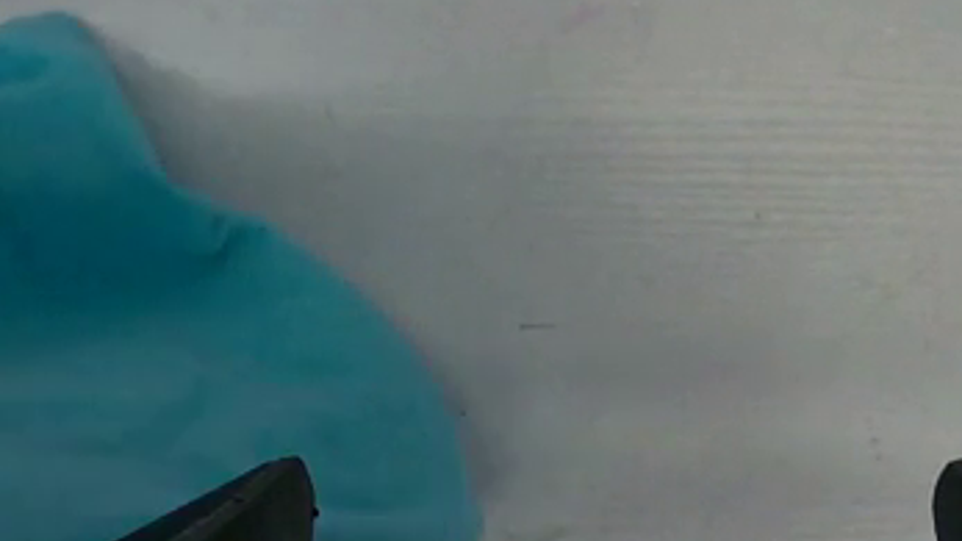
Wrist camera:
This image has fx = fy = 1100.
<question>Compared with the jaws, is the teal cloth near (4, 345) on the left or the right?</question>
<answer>left</answer>
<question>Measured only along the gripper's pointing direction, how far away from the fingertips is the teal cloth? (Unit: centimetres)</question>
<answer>approximately 10.2 cm</answer>
